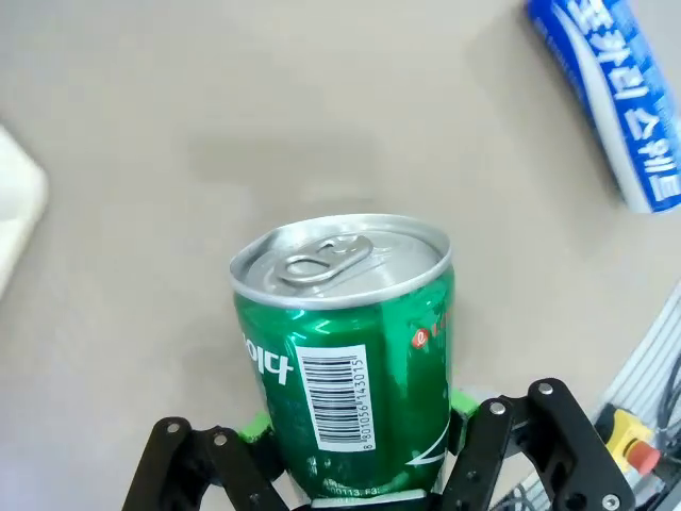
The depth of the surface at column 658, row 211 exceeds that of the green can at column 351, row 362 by 7.1 cm.
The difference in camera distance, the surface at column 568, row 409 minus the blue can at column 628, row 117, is -4.7 cm.
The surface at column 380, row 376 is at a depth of 8.9 cm.
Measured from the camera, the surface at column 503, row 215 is 18.2 cm away.
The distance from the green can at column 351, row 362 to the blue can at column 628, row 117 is 17.3 cm.
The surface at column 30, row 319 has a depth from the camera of 15.5 cm.
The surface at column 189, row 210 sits 15.9 cm from the camera.
